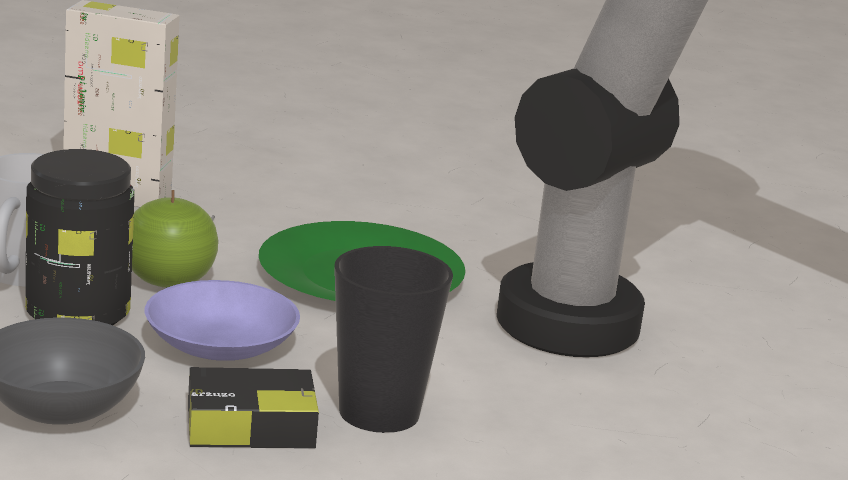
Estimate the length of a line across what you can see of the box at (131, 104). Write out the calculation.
Real size ≈ 9.8 cm
Opposite edges: (64, 101), (174, 106)
Apparent size = √((174 - 64)² + (106 - 101)²) = 110 px
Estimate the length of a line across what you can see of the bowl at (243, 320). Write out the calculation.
Real size ≈ 11.4 cm
Opposite edges: (148, 320), (299, 320)
Apparent size = 299 - 148 = 151 px
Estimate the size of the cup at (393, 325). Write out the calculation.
Real size ≈ 13.2 cm
Opposite edges: (393, 246), (393, 431)
Apparent size = 431 - 246 = 185 px
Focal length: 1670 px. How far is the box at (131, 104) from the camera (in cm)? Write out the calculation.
Distance = focal length × real size / apparent size = 1670 × 9.8 / 110 = 148.8 cm
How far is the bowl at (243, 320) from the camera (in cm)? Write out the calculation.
Distance = focal length × real size / apparent size = 1670 × 11.4 / 151 = 126.1 cm
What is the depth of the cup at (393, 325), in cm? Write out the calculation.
Distance = focal length × real size / apparent size = 1670 × 13.2 / 185 = 119.2 cm
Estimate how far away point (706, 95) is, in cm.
202.1
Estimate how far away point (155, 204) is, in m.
1.34
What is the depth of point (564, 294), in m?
1.32
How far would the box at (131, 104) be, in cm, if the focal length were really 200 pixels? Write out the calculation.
Distance = focal length × real size / apparent size = 200 × 9.8 / 110 = 17.8 cm
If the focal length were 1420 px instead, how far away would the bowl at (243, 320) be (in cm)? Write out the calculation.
Distance = focal length × real size / apparent size = 1420 × 11.4 / 151 = 107.2 cm
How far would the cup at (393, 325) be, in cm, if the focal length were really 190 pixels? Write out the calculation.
Distance = focal length × real size / apparent size = 190 × 13.2 / 185 = 13.6 cm
